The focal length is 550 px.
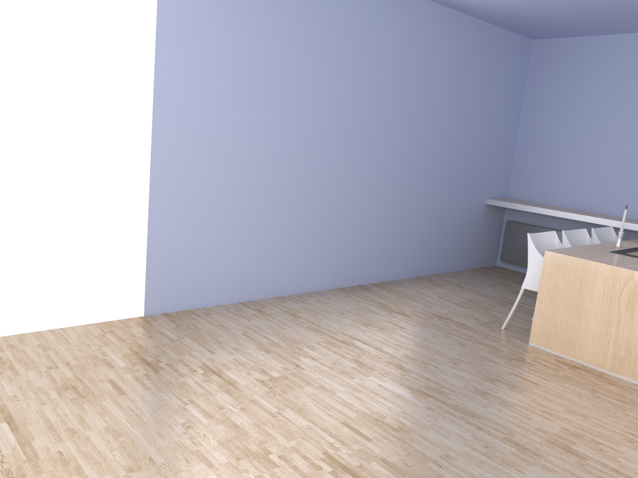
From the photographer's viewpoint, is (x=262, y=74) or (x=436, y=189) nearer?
(x=262, y=74)

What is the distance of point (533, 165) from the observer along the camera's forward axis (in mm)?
6463

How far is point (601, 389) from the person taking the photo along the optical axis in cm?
341

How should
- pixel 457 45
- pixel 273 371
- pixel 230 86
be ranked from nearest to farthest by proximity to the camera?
1. pixel 273 371
2. pixel 230 86
3. pixel 457 45

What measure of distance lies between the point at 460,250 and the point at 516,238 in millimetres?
794

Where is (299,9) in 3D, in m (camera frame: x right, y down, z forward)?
(-0.15, -1.76, 4.22)

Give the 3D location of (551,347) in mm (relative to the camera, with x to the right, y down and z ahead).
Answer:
(1669, 782, 3972)

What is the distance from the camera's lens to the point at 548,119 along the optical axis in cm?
630

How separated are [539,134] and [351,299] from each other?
3.27 metres

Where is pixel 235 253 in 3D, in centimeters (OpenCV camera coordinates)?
(-65, 11, 429)

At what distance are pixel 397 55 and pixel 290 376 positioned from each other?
319 cm

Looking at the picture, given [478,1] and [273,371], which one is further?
[478,1]

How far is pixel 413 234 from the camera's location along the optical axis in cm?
568

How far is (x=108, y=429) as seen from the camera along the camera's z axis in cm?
244

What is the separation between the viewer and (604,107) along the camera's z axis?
230 inches

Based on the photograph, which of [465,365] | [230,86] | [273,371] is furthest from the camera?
[230,86]

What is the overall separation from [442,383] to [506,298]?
2.37 meters

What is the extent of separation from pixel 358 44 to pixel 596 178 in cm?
309

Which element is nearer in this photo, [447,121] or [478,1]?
[478,1]

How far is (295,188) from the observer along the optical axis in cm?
455

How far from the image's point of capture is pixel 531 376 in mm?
3513

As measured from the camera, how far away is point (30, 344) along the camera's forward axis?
3239mm

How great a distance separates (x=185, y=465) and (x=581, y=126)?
18.1 ft
